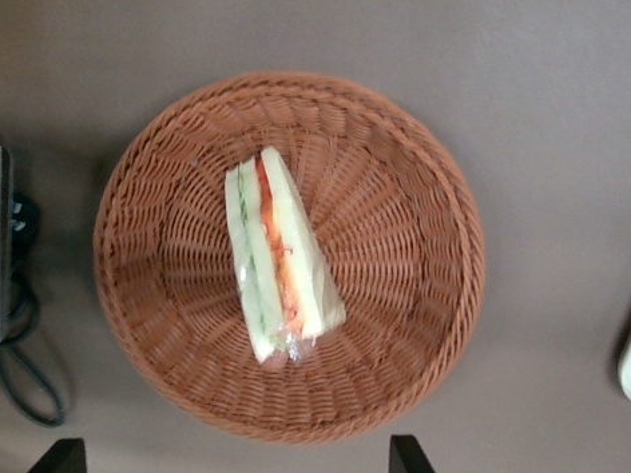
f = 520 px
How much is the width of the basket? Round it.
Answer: approx. 0.29m
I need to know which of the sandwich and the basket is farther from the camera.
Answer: the basket
